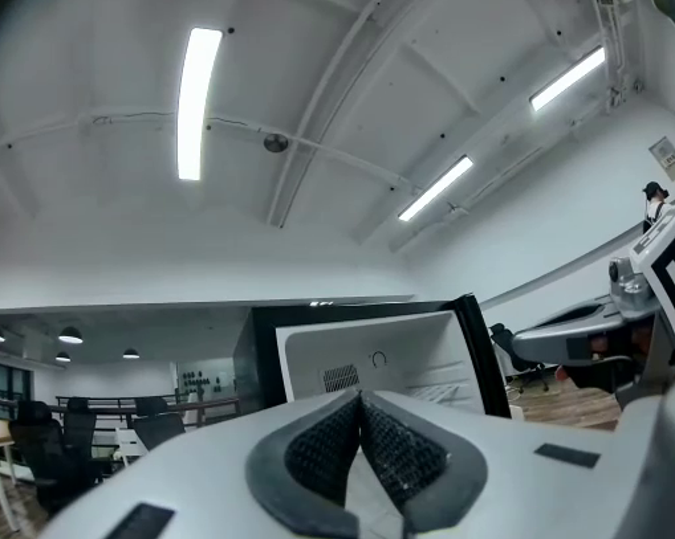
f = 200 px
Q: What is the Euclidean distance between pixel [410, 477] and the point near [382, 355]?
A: It comes to 454 mm.
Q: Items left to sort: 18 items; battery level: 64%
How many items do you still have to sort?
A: I still have 18 items to sort.
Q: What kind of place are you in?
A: An indoor office or workshop space.
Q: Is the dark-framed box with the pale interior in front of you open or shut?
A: It's open.
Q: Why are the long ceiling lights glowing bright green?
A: They aren't green; they're glowing white.
